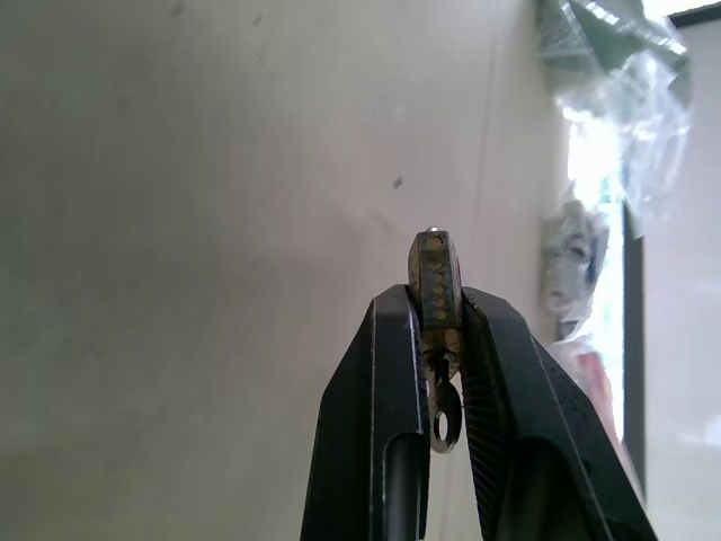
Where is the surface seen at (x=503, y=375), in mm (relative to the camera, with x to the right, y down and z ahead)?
(21, 15, 64)

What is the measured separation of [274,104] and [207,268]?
51 mm

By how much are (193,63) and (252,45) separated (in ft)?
0.076

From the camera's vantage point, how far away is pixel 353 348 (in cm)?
7.3

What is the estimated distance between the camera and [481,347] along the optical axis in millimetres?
72

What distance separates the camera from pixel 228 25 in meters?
0.107

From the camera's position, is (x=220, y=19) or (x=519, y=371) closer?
(x=519, y=371)

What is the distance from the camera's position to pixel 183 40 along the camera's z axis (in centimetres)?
9.5

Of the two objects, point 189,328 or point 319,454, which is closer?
point 319,454

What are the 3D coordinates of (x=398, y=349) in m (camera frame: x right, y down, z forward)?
(0.007, 0.013, 0.071)

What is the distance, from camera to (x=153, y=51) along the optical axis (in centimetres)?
8.9

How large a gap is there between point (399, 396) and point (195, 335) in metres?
0.052

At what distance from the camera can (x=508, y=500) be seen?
0.061m

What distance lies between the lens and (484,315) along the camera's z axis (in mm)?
78

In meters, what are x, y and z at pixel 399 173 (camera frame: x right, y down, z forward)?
(0.018, -0.040, 0.182)

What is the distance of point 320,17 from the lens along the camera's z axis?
141mm

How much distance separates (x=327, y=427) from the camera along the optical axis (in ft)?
0.202

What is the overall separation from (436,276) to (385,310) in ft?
0.051

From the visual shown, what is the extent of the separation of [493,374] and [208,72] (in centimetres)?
8.9
